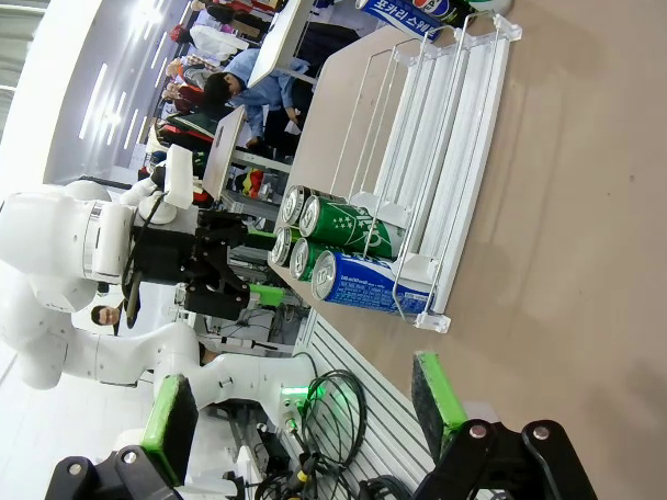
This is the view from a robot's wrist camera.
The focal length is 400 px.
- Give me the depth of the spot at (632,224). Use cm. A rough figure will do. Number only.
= 25
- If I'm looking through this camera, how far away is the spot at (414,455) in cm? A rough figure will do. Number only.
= 61
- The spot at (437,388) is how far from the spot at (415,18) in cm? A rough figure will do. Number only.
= 58
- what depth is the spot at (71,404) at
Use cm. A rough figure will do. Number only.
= 308
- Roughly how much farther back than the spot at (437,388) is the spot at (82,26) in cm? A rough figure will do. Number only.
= 320
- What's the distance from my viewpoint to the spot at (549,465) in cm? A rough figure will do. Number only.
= 8
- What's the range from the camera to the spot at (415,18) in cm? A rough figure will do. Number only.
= 52
